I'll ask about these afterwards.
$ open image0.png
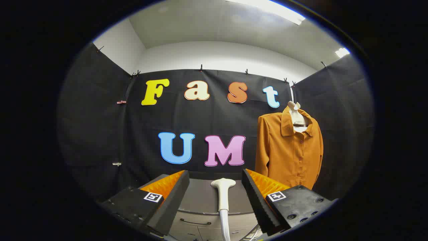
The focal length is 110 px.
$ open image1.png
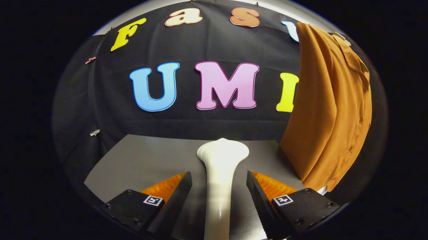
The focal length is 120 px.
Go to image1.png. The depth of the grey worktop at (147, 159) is 266 mm.
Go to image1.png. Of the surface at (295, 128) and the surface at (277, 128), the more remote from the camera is the surface at (277, 128).
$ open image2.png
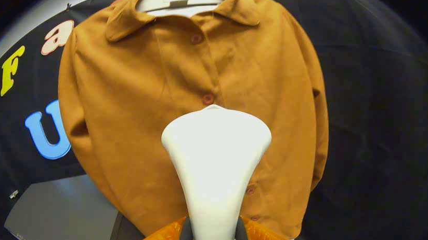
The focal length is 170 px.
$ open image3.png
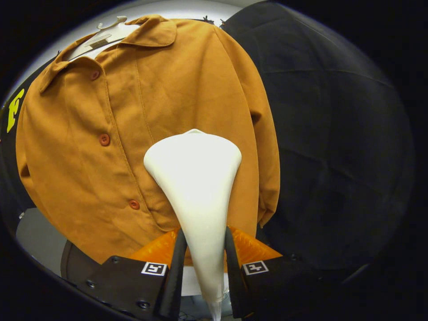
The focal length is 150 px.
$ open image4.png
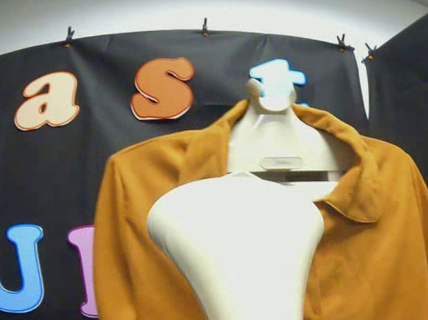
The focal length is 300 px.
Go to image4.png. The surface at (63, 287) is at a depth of 771 mm.
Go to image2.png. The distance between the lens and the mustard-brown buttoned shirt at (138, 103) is 232 mm.
